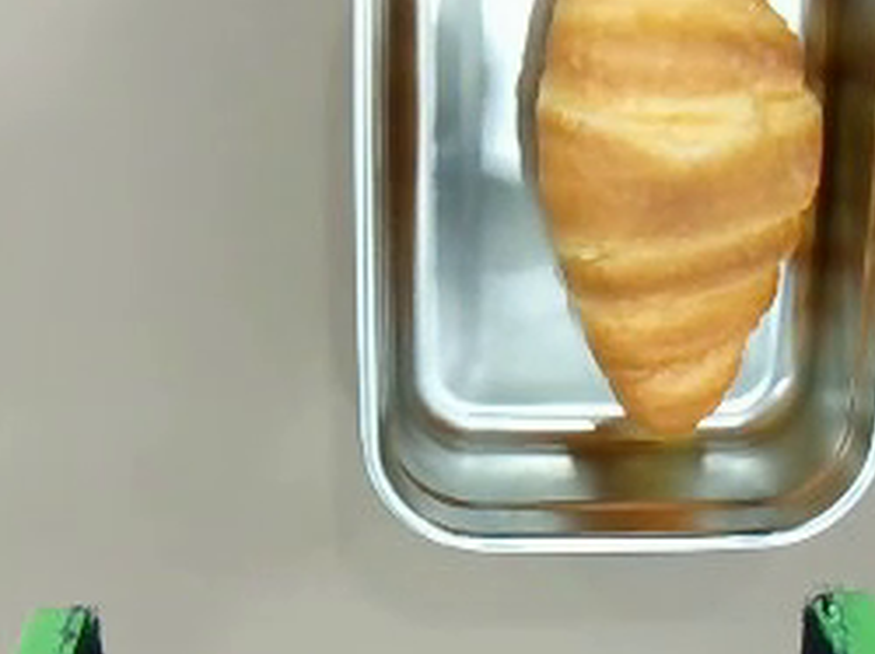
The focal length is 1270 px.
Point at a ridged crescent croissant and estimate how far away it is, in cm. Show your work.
Pixel: (680, 127)
Endpoints: (537, 143), (820, 143)
Span in the image = 820 - 537 = 283 px
True span: about 6.7 cm
Depth = focal length * true span / span in the image = 1270 * 6.7 / 283 = 30.1 cm
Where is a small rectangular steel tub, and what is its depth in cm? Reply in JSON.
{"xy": [495, 438], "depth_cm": 35.0}
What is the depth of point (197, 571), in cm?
36.4
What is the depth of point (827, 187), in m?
0.318
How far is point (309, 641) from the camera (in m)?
0.370
